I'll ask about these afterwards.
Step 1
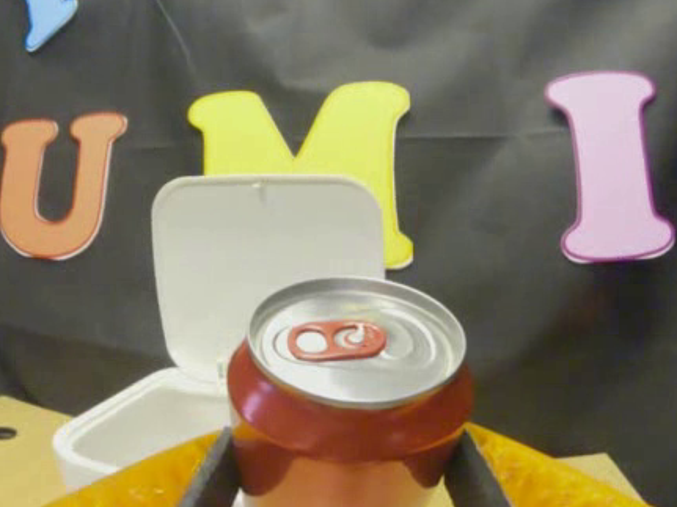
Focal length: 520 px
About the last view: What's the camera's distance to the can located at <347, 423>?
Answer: 10.1 centimeters
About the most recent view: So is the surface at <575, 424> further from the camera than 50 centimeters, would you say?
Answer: yes
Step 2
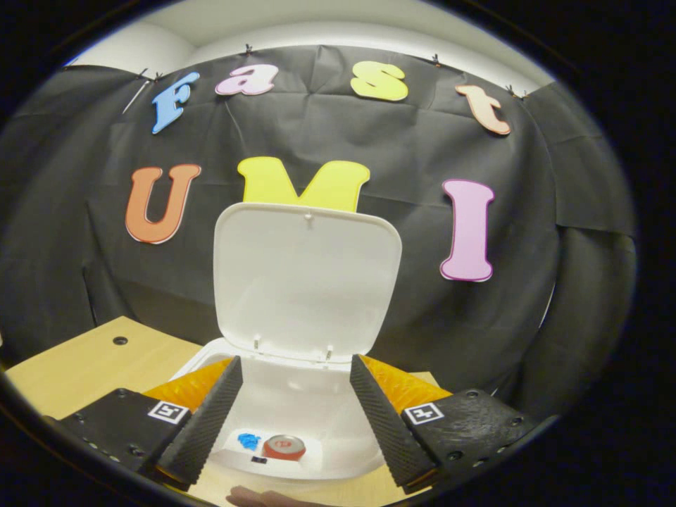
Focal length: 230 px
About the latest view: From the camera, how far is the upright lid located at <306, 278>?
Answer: 22.7 centimeters
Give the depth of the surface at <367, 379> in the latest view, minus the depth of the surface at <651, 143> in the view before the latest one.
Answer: -47.5 centimeters
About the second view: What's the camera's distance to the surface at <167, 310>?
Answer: 54.8 centimeters
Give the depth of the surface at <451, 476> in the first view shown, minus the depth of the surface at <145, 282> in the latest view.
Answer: -40.0 centimeters
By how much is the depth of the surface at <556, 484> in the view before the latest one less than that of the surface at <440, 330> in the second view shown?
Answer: 47.6 centimeters
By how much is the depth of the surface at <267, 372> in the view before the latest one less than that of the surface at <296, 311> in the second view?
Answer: 13.1 centimeters
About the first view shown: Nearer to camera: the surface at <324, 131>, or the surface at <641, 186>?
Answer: the surface at <641, 186>
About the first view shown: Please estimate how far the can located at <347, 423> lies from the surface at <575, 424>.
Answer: 73.4 centimeters
